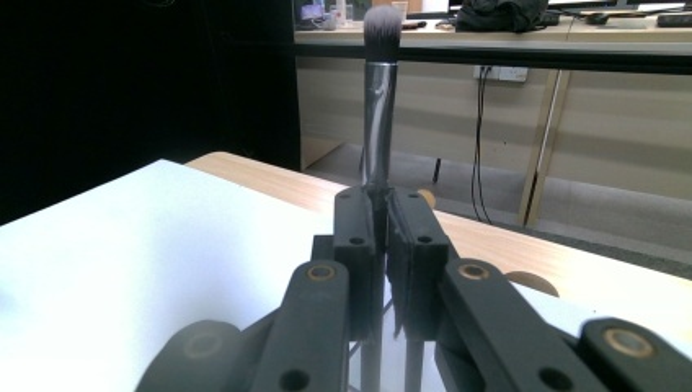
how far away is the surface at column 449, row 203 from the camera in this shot 65.1 in
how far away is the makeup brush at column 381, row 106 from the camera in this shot 3.4 in
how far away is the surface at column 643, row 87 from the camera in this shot 41.3 in
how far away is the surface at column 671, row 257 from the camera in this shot 48.7 in
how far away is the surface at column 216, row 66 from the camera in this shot 54.9 in
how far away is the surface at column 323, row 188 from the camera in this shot 19.4 in
